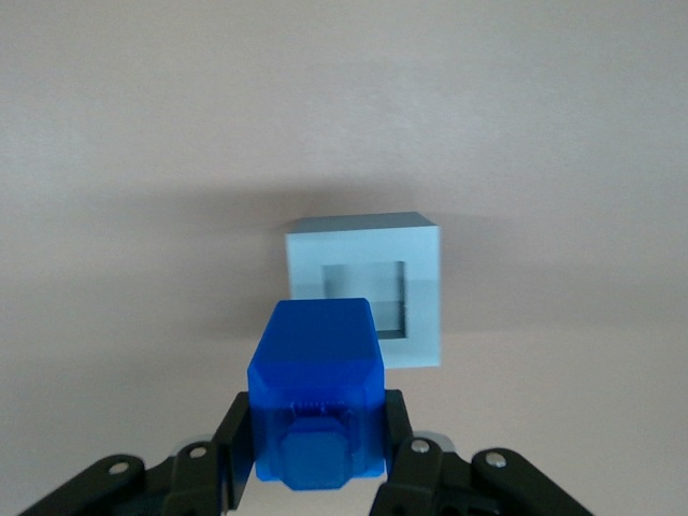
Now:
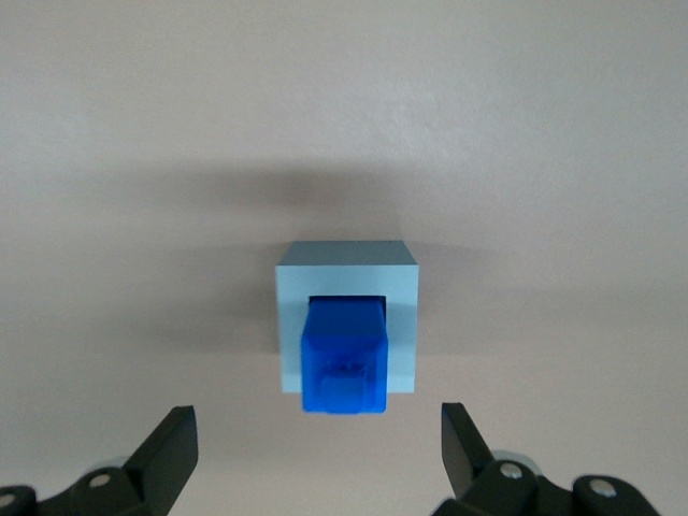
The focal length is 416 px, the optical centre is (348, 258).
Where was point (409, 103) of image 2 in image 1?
[418, 66]
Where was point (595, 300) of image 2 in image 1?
[624, 267]
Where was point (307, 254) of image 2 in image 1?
[320, 226]
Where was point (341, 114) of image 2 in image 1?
[348, 81]
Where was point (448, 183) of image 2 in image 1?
[464, 149]
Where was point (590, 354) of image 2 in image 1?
[623, 325]
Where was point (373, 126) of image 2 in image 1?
[382, 92]
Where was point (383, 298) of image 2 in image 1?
[403, 266]
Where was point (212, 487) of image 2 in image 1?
hidden
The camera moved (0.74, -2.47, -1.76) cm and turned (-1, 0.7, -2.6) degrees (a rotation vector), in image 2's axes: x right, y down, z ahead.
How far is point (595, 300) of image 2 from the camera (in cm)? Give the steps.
In image 1: (624, 267)
Lens distortion: small
Corrected for the turn = (624, 267) rotated by (1, -0.7, 2.6) degrees = (616, 272)
Disparity in y = 272 − 300 = -28 px
Pixels from centre = 272 − 258 = 14 px
Depth = (focal length × move down − pixels from centre × move ahead) ÷ disparity = (416 × (-2.47) − 14 × (-1.76)) ÷ (-28) = (-1027.52 − (-24.64)) ÷ (-28) = -1002.88 ÷ (-28) = 35.8 cm
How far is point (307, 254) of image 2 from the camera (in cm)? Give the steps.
In image 1: (320, 226)
Lens distortion: small
Corrected for the turn = (320, 226) rotated by (1, -0.7, 2.6) degrees = (316, 217)
Disparity in y = 217 − 254 = -37 px
Pixels from centre = 217 − 258 = -41 px
Depth = (focal length × move down − pixels from centre × move ahead) ÷ disparity = (416 × (-2.47) − (-41) × (-1.76)) ÷ (-37) = (-1027.52 − 72.16) ÷ (-37) = -1099.68 ÷ (-37) = 29.7 cm
